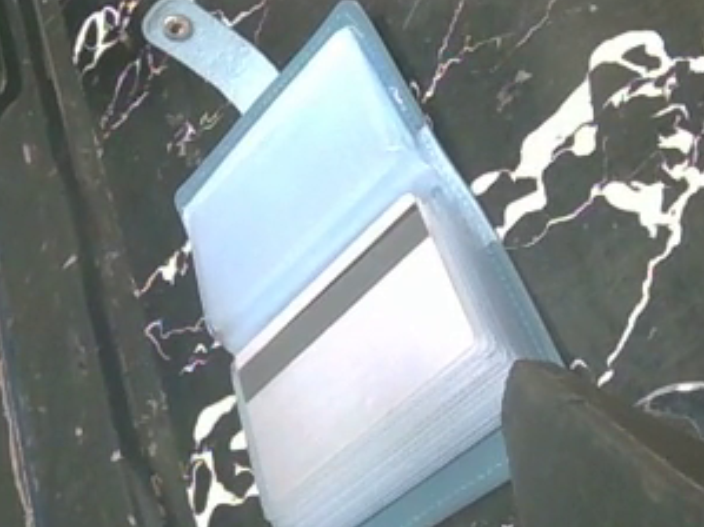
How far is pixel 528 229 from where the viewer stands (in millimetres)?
281

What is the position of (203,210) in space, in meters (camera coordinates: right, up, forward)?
(-0.053, 0.019, 0.359)

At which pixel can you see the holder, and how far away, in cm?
[293,182], 32.7 cm

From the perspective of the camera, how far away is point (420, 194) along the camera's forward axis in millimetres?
291

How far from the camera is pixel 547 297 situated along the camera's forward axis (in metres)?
0.274

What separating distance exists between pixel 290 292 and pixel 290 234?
1.9cm

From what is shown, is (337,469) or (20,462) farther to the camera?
(20,462)

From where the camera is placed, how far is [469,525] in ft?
0.915

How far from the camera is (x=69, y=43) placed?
471 millimetres

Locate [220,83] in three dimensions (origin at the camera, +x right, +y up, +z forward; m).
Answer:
(-0.049, 0.065, 0.367)

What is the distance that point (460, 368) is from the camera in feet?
0.868

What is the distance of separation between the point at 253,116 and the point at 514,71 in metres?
0.100

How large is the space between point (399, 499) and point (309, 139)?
116mm

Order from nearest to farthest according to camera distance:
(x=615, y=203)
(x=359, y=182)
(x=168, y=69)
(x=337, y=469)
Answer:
(x=615, y=203) → (x=337, y=469) → (x=359, y=182) → (x=168, y=69)

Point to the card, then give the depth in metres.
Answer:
(389, 382), 0.281 metres

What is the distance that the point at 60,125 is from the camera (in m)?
0.468

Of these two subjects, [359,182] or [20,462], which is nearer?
[359,182]

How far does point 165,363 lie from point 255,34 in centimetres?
12.8

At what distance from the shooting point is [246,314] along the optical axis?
0.331 meters
